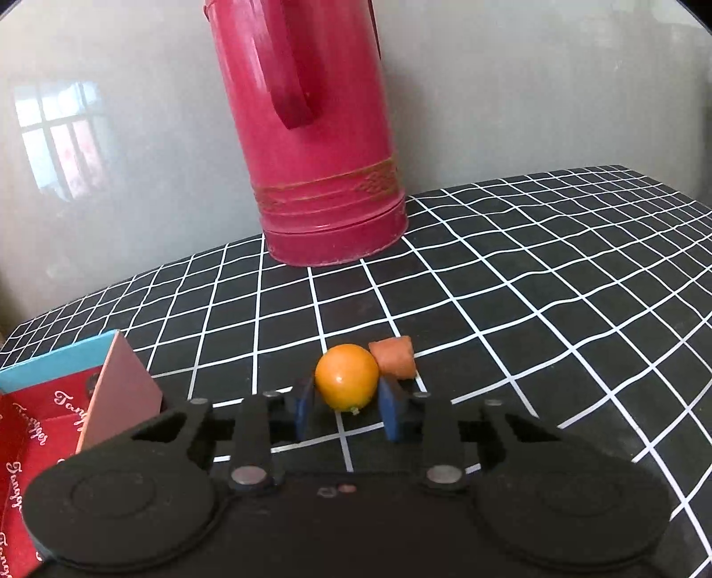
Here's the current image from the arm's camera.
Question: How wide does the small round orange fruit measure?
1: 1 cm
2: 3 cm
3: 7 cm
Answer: 2: 3 cm

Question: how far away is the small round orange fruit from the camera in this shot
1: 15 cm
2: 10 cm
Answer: 1: 15 cm

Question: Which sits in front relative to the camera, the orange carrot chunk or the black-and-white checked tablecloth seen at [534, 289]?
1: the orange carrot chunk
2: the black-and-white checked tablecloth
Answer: 1: the orange carrot chunk

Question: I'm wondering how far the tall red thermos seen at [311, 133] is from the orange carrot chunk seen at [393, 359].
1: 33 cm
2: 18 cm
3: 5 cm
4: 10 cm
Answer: 2: 18 cm

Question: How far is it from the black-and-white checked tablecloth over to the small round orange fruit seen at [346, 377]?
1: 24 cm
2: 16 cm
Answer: 2: 16 cm

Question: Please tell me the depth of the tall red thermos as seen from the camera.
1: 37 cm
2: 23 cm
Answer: 2: 23 cm

